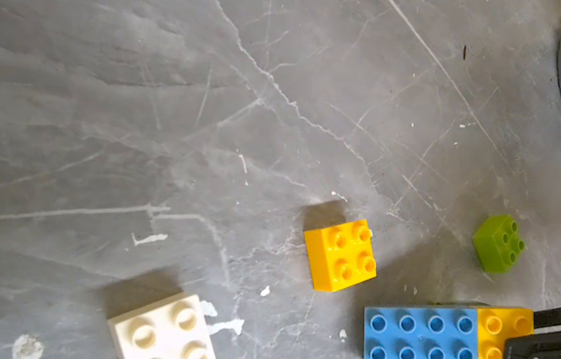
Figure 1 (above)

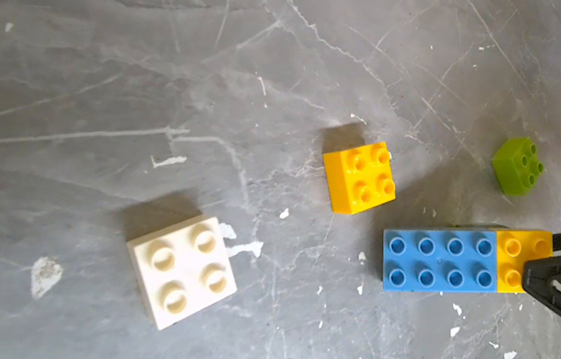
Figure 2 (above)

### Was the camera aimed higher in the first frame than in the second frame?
yes

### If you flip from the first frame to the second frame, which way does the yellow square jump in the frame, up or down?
up

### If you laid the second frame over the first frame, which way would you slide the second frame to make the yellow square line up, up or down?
down

